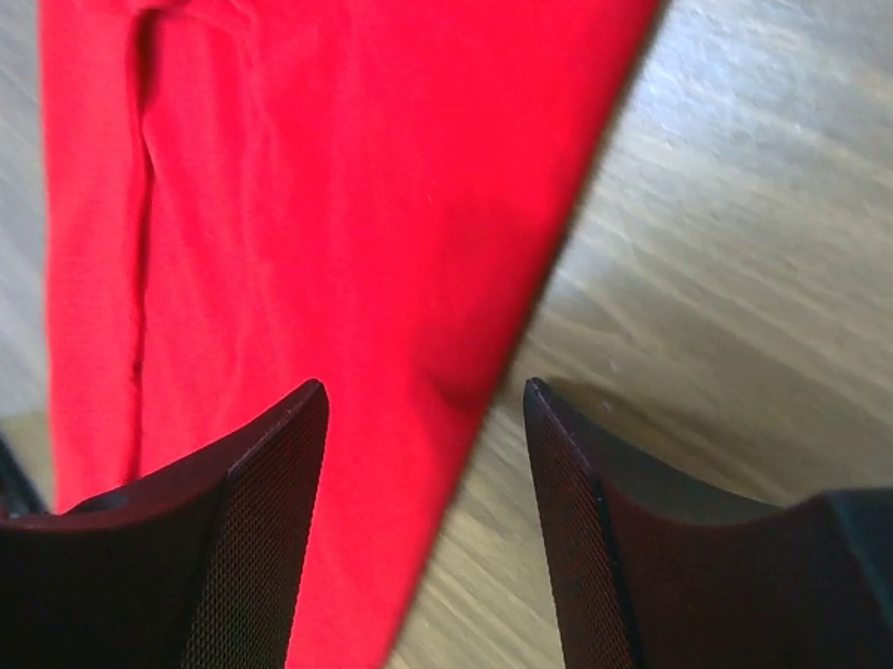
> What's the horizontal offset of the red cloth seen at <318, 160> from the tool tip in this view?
left 31mm
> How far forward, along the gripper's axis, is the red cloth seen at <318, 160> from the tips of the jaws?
around 65mm
